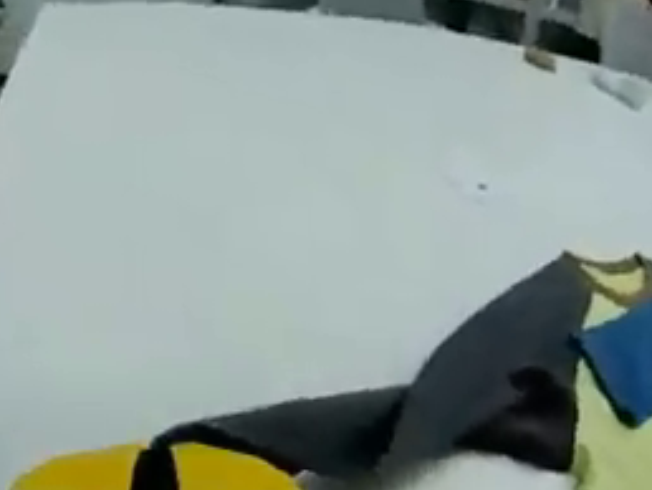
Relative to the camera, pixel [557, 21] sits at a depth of 248.6 cm.
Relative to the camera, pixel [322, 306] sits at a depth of 35.3 cm.
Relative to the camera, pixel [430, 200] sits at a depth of 49.3 cm.
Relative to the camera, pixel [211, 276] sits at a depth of 34.9 cm.
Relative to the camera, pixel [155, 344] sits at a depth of 29.3 cm.
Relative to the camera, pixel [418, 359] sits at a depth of 33.6 cm.
